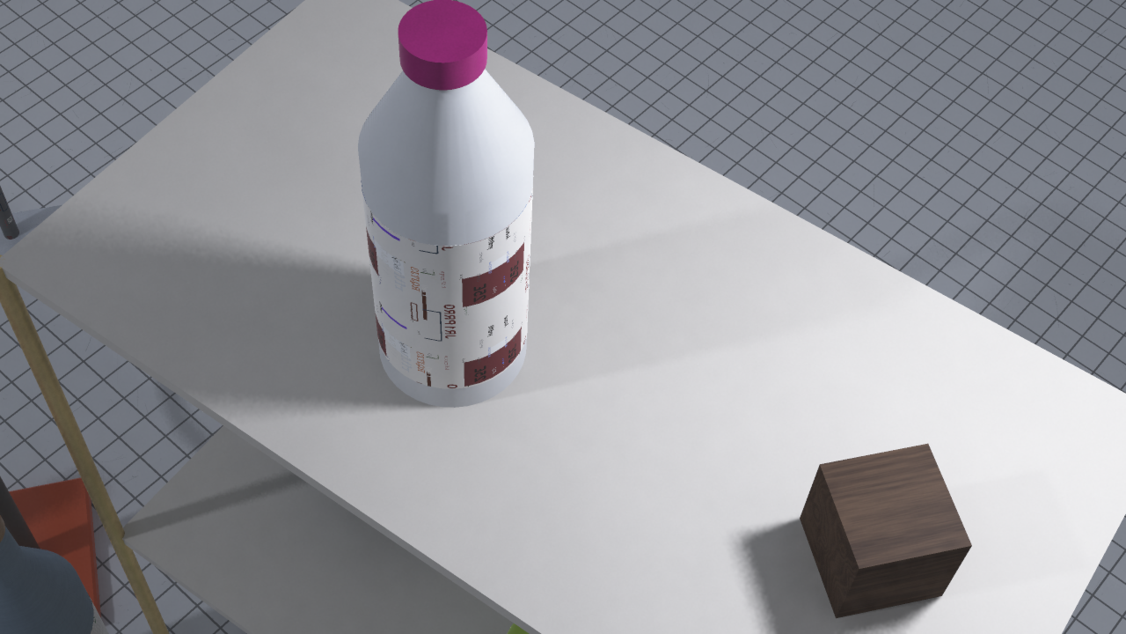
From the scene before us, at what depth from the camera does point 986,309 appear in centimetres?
136.0

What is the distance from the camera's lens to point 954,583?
1.966 feet

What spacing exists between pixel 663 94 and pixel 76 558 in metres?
0.717

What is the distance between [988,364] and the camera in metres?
0.661

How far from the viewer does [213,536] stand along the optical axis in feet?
2.930

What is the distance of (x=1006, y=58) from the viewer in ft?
5.075

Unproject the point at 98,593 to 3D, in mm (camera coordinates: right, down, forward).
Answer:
(-363, 216, 1162)

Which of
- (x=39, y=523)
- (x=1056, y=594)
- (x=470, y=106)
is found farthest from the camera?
(x=39, y=523)

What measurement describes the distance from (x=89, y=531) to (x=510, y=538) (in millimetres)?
682

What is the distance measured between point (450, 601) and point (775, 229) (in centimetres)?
31.9

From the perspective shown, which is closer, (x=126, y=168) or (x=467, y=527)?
(x=467, y=527)

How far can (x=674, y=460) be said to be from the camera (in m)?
0.626

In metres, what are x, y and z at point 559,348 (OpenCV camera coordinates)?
(-0.001, 0.014, 0.656)

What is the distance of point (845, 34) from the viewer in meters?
1.557

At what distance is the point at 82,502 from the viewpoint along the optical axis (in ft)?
3.915

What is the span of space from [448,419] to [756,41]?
100.2 cm

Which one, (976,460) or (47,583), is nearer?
(976,460)

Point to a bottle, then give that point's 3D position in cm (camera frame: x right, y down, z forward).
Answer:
(448, 214), at (-4.1, -3.6, 52.9)
